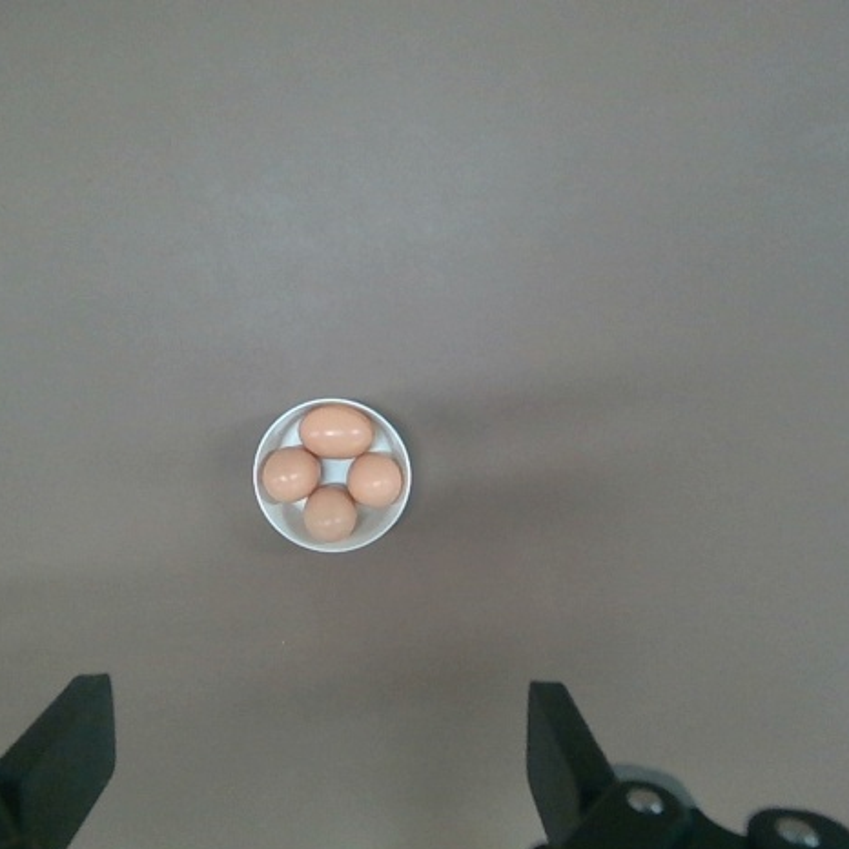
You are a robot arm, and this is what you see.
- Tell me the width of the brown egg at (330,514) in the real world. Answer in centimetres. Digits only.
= 3.9
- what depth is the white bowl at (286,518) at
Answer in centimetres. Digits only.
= 54.8
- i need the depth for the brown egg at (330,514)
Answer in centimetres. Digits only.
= 52.8
